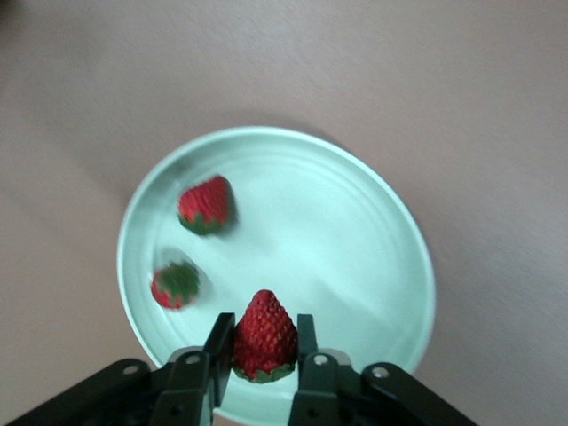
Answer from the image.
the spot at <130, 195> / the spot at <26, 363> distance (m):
0.199
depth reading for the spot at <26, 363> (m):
0.304
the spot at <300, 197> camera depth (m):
0.216
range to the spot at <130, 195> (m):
0.244
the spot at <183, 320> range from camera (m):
0.251
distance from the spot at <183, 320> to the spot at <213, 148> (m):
0.130
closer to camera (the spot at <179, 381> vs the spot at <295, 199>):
spot at <179, 381>
